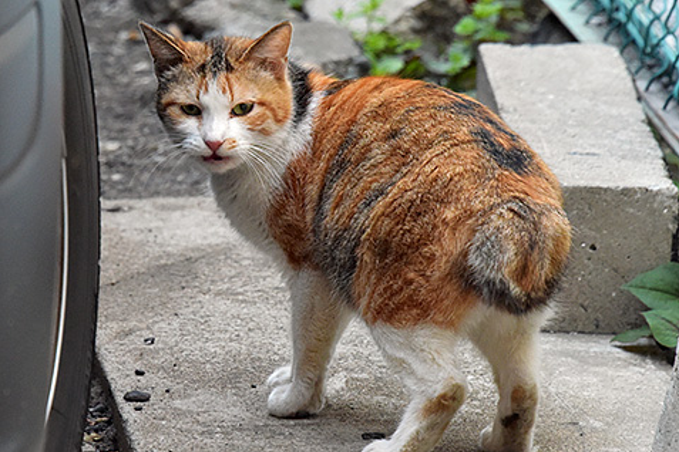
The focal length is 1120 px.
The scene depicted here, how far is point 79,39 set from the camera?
2.04m

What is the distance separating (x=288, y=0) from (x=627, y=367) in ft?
11.1

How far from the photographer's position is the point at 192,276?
3513 mm

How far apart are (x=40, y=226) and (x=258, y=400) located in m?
1.38

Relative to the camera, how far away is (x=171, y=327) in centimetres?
321

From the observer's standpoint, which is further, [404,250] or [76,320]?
[404,250]

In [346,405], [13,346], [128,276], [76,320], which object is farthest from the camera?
[128,276]

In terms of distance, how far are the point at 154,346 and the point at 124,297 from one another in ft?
1.08

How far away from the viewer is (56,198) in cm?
167

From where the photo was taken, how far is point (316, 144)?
9.14 feet

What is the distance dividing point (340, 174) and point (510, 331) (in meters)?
0.54

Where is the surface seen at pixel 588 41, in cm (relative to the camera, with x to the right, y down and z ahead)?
(100, -74, 455)

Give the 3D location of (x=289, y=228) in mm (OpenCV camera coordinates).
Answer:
(-122, 5, 2746)

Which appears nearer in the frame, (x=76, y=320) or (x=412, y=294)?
(x=76, y=320)

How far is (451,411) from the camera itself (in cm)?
250

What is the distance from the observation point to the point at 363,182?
2.57 metres

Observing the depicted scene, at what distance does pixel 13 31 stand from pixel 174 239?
89.5 inches

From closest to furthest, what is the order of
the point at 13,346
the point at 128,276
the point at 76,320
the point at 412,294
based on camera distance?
the point at 13,346 → the point at 76,320 → the point at 412,294 → the point at 128,276

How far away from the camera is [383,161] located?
2.56 m

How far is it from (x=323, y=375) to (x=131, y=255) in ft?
3.56

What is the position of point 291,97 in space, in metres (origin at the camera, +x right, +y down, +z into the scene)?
(-0.12, -0.33, 2.86)

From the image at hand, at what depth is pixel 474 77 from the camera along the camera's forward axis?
4.94 metres

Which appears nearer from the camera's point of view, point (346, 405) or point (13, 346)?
point (13, 346)
